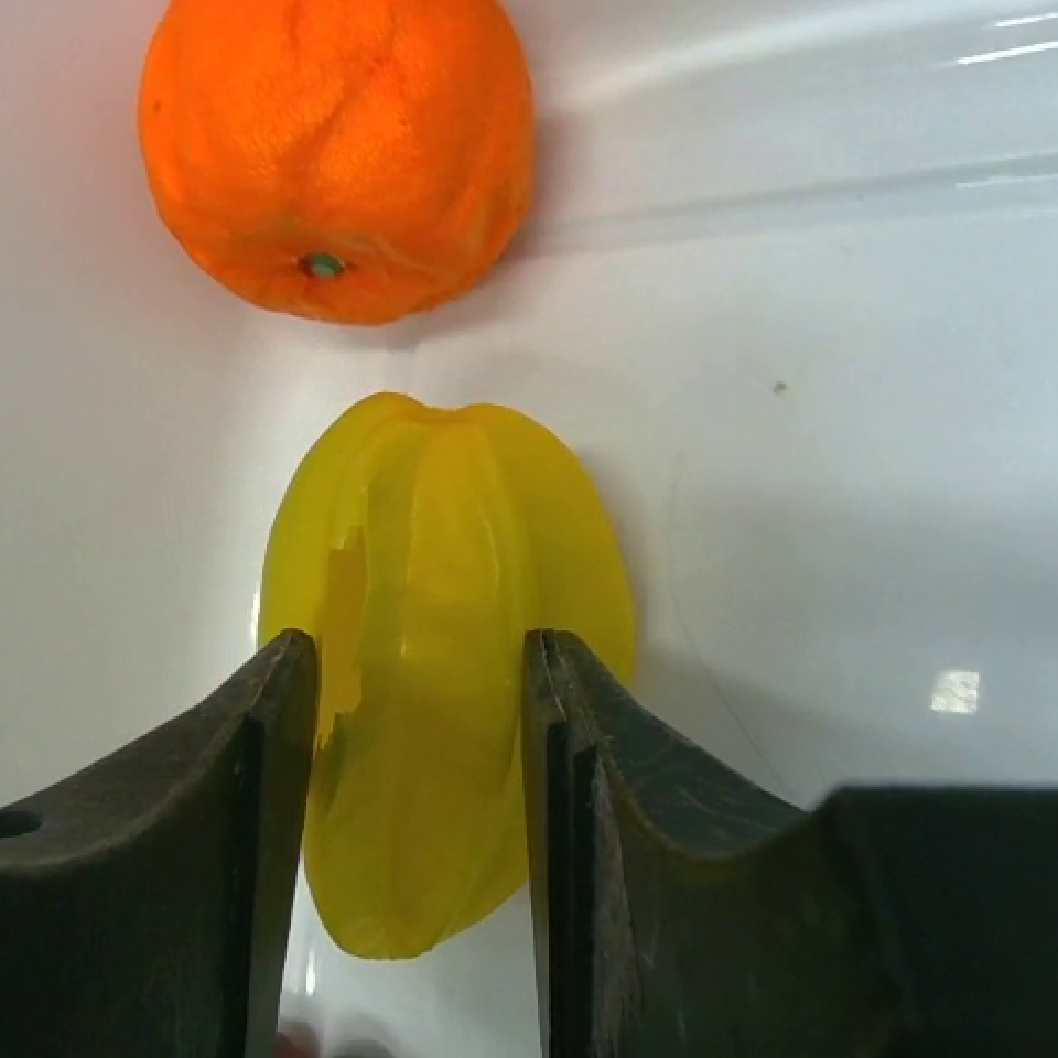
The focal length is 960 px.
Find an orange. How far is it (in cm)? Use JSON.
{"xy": [338, 142], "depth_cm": 15.3}
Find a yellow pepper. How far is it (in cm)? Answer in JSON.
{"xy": [452, 571], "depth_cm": 13.6}
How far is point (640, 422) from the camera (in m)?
0.179
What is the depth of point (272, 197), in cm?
15.7
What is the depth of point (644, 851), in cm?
6.2
